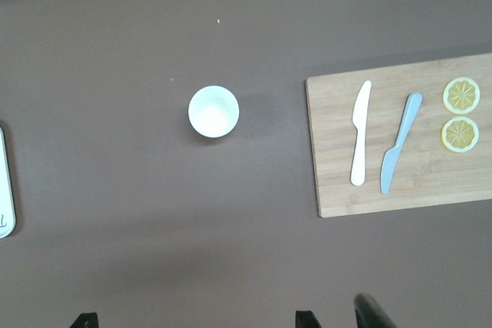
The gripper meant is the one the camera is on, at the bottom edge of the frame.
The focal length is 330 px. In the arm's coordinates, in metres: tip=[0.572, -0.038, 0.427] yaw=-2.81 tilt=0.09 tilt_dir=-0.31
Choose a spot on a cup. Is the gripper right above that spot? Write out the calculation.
Cup: at (213, 108)
Spot straight below the gripper: (228, 213)
Offset right in the image ~ -0.019 m
Offset up in the image ~ 0.175 m
Image right, in the arm's axes = (cos(yaw), sin(yaw)) = (cos(-2.81), sin(-2.81)) = (-0.946, -0.326)
Image up, in the arm's axes = (-sin(yaw), cos(yaw)) = (0.326, -0.946)
Move = offset right * image right + offset up * image up = -0.019 * (-0.946, -0.326) + 0.175 * (0.326, -0.946) = (0.075, -0.159) m
Target = tip + move = (0.572, -0.038) + (0.075, -0.159) = (0.647, -0.197) m
Length of the move = sqrt(0.075**2 + (-0.159)**2) = 0.176 m
Lined up (within 0.02 m)? 0.176 >= 0.02, so no
